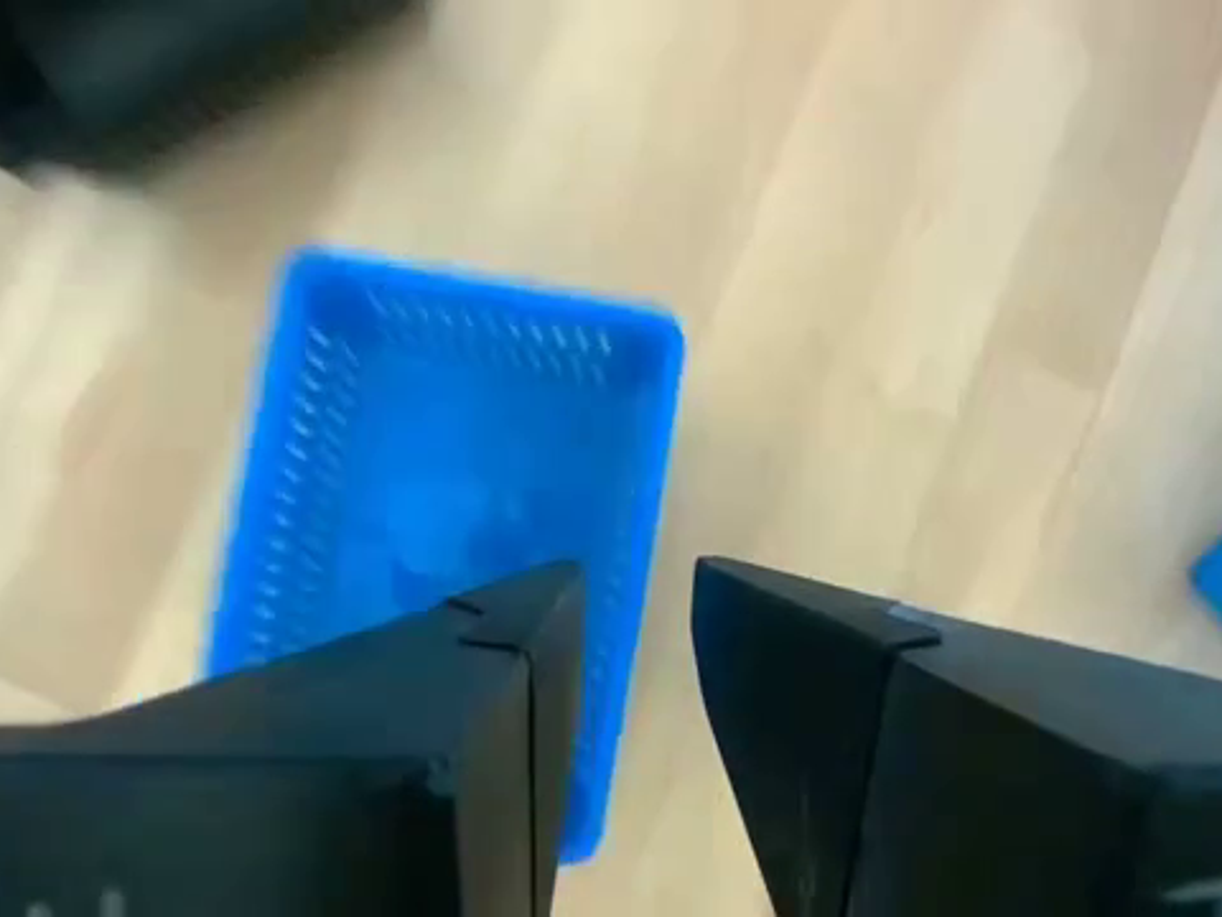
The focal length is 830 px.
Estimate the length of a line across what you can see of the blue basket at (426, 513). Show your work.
Actual size ≈ 12.5 cm
Opposite edges: (232, 515), (645, 592)
Apparent size = √((645 − 232)² + (592 − 515)²) = 420 px
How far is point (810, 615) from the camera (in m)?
0.073
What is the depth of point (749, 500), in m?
0.315
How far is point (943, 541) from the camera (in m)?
0.318
